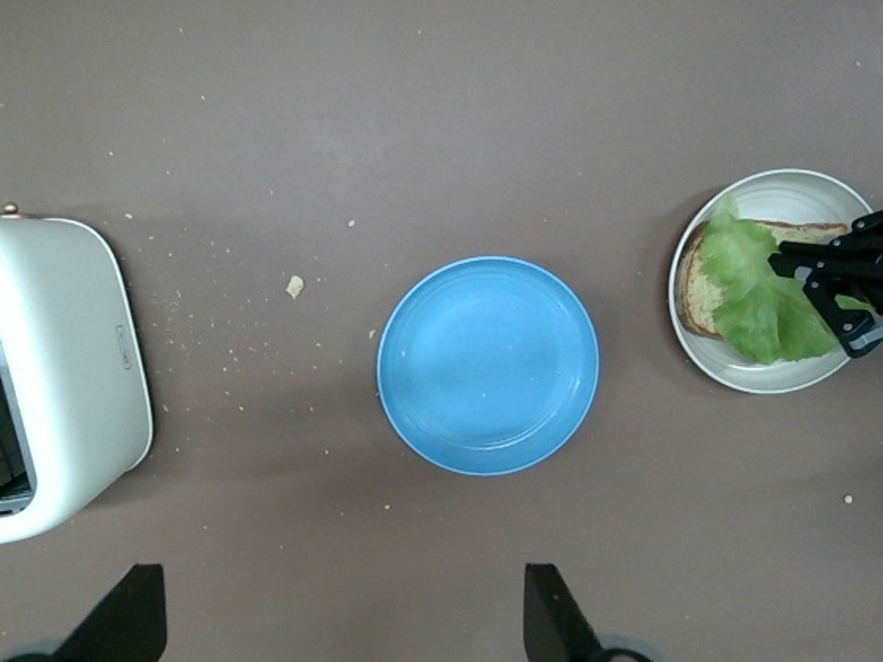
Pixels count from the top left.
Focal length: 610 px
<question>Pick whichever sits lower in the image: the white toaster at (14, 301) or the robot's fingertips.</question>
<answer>The robot's fingertips.</answer>
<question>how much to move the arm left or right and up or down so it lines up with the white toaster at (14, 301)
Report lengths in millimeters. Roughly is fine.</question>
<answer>left by 229 / up by 71</answer>
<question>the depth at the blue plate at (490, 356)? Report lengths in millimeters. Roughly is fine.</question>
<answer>561</answer>
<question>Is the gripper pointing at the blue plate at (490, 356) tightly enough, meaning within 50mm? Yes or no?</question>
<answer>No.</answer>
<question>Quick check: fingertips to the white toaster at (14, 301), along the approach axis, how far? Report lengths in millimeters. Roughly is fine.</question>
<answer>232</answer>
